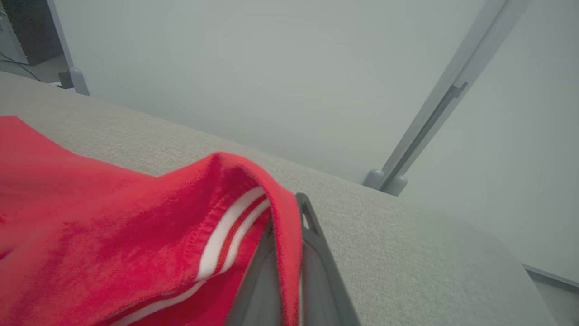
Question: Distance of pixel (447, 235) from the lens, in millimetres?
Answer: approximately 273 millimetres

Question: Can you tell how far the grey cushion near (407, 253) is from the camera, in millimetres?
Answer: approximately 234 millimetres

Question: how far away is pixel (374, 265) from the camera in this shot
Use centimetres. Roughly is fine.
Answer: approximately 21 centimetres

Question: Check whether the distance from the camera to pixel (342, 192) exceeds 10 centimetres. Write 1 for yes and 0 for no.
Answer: 1

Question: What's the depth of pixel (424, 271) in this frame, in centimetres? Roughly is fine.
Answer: approximately 22 centimetres

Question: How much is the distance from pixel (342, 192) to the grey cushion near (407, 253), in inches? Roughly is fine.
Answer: approximately 4 inches

